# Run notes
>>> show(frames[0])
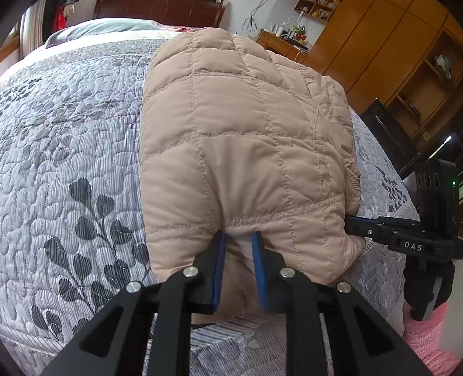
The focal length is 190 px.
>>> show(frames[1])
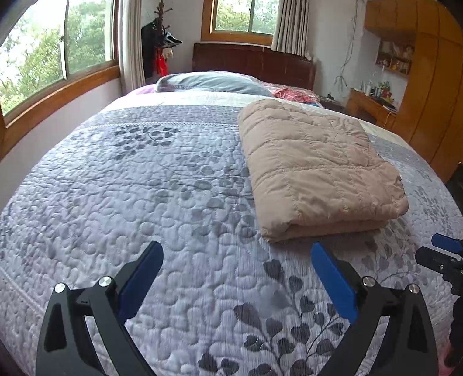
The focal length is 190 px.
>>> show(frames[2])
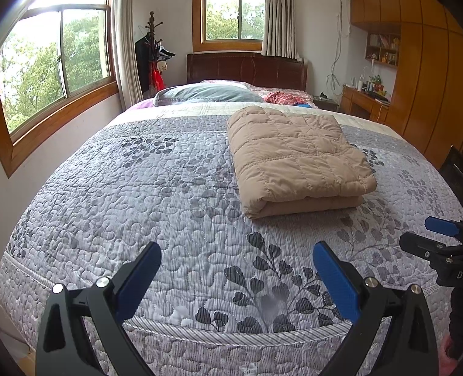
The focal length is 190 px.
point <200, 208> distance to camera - 32.8 cm
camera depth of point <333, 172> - 28.2 cm
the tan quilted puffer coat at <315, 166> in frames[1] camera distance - 24.2 cm
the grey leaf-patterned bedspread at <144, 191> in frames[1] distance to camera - 29.2 cm
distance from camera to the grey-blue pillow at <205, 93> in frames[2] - 106.2 cm
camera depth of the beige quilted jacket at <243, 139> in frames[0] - 11.4 cm
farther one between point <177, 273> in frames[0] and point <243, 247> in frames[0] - Point <243, 247> in frames[0]
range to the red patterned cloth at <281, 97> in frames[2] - 165.2 cm
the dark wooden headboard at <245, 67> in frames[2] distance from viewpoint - 247.1 cm
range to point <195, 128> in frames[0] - 11.0 cm
